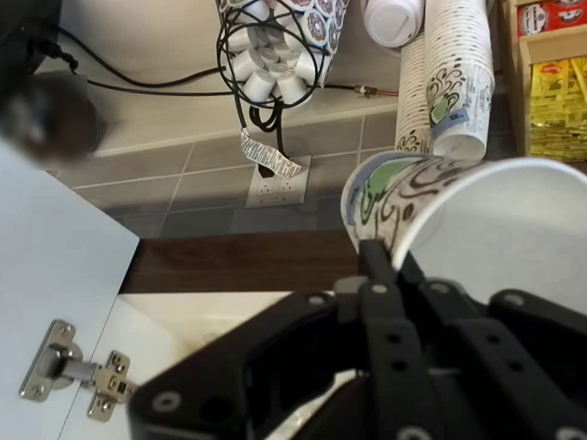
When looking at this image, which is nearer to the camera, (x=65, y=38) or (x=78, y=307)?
(x=78, y=307)

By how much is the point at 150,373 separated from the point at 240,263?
6.04 inches

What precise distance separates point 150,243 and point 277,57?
1.459 ft

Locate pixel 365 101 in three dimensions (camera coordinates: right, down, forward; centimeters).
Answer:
(14.3, -23.8, 89.5)

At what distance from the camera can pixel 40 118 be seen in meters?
1.038

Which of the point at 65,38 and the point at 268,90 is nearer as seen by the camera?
the point at 268,90

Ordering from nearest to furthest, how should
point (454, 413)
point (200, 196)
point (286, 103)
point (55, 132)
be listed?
1. point (454, 413)
2. point (286, 103)
3. point (200, 196)
4. point (55, 132)

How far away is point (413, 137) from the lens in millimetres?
619

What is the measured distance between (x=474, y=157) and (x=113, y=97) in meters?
0.881

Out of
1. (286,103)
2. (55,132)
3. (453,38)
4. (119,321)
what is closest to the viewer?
(119,321)

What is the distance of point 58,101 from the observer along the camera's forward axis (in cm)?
105.9

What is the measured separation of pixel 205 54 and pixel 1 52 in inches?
14.33

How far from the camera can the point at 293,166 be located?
83.8 cm

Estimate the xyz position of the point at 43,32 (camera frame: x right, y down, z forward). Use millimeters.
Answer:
(-488, -368, 887)

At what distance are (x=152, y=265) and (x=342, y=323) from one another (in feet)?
1.027

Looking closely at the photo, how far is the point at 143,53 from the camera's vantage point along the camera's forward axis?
3.195 ft

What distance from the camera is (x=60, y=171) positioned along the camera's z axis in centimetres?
113.8

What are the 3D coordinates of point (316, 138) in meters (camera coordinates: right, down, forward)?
(0.046, -0.165, 0.908)

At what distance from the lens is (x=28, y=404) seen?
311 mm

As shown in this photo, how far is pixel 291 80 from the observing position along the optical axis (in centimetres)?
68.9

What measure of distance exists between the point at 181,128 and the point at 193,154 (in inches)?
3.78

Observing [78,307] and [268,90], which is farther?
[268,90]

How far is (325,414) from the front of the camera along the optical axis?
0.278 feet
